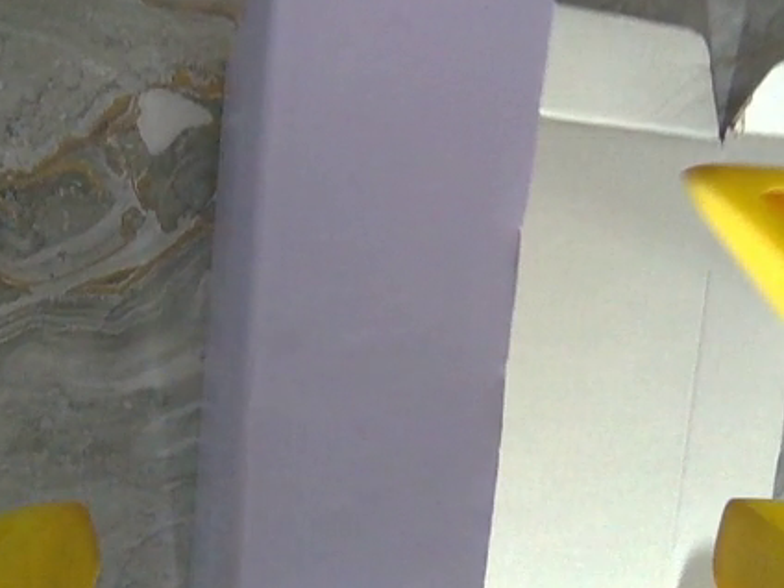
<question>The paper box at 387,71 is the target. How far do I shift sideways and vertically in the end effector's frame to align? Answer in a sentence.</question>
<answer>To center the paper box at 387,71 on the tool axis, the gripper moves 0.2 cm to the left and 5.5 cm up.</answer>
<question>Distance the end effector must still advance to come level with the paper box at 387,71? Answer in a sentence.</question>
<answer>In the gripper's forward direction, the gap from the tips to the paper box at 387,71 measures 2.7 cm.</answer>
